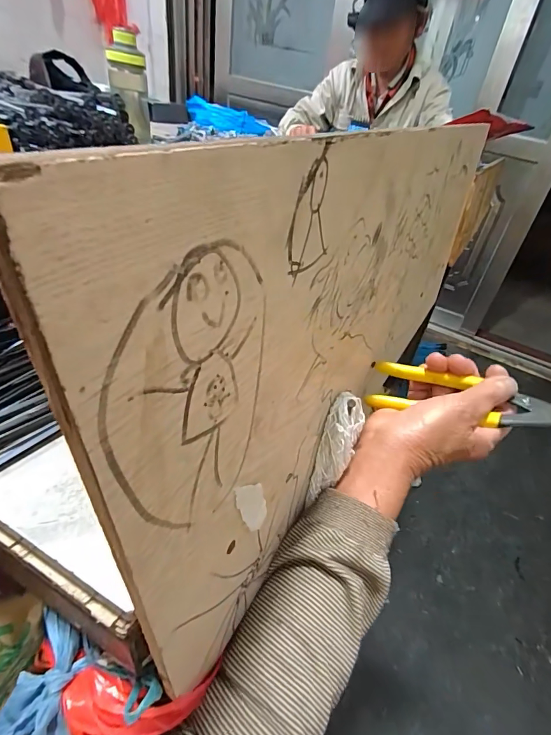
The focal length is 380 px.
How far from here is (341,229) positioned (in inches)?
6.79

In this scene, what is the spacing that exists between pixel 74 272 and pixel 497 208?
7.062ft

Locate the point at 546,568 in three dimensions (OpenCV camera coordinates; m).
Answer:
(0.738, 0.548, 0.962)

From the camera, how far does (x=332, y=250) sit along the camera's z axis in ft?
0.563

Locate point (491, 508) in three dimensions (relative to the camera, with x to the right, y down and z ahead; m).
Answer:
(0.675, 0.441, 1.129)

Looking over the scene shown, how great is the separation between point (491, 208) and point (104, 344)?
2.136m

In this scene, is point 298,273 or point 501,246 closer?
point 298,273

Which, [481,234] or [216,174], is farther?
[481,234]

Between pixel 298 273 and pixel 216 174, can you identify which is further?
pixel 298 273

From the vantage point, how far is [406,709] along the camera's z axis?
696 mm

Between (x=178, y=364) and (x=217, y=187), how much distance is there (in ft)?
0.142

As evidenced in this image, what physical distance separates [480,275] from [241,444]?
2.122 metres

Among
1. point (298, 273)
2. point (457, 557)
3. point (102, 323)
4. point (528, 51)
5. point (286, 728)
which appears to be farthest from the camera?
point (528, 51)

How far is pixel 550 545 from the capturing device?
102.2 cm

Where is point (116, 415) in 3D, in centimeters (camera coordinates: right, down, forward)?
(-3.5, 1.1, 8.7)

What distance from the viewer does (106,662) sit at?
0.609ft

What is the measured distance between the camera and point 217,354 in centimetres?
11.6

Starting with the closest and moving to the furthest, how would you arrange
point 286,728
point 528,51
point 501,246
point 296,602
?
1. point 286,728
2. point 296,602
3. point 528,51
4. point 501,246

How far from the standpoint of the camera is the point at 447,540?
39.29 inches

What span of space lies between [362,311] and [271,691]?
241mm

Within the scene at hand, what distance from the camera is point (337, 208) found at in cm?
16.2

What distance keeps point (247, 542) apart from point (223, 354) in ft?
0.412

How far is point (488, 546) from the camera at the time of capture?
1.010m
